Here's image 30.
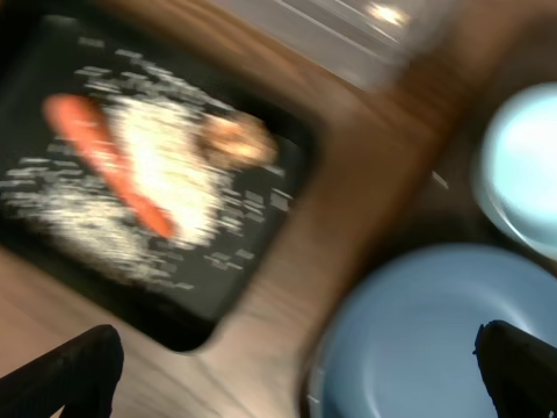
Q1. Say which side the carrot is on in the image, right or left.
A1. left

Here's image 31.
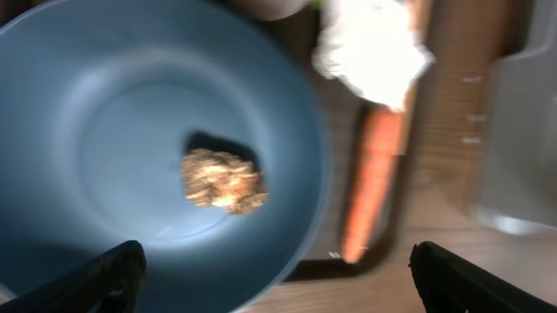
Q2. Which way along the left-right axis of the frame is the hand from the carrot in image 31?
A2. left

